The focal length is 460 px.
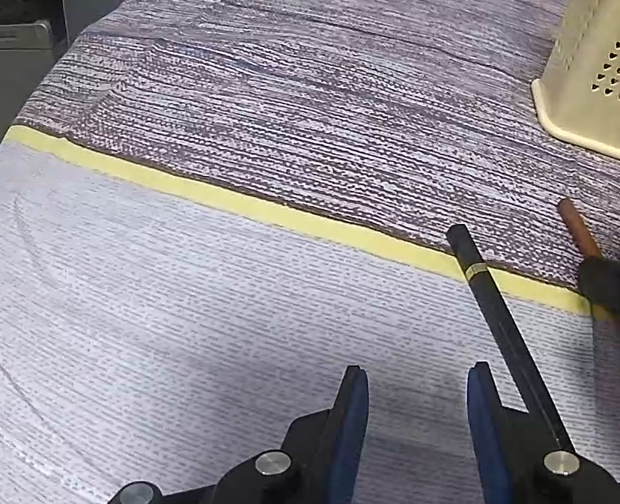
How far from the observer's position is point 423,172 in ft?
0.638

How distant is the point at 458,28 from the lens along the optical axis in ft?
0.951

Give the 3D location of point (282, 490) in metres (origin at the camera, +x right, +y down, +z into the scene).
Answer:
(-0.006, 0.040, 0.070)

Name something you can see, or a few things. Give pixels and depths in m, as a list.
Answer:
- round table (283,73): 0.235 m
- black chopstick (496,312): 0.151 m

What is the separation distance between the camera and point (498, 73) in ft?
0.835

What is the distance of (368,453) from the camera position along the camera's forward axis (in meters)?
0.124

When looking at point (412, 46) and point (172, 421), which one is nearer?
point (172, 421)

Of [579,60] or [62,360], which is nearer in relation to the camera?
[62,360]

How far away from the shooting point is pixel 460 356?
14.3 centimetres

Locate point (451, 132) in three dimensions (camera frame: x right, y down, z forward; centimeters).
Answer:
(6.8, -6.0, 21.3)

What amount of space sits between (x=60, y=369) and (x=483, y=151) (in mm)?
202

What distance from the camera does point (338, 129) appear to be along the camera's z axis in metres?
0.208

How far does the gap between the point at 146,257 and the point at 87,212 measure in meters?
0.038

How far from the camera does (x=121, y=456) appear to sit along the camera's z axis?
11.9 centimetres

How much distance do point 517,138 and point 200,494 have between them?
216 mm

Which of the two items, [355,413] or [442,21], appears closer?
[355,413]

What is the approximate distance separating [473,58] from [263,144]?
15.9 centimetres

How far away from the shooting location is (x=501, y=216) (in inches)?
7.13
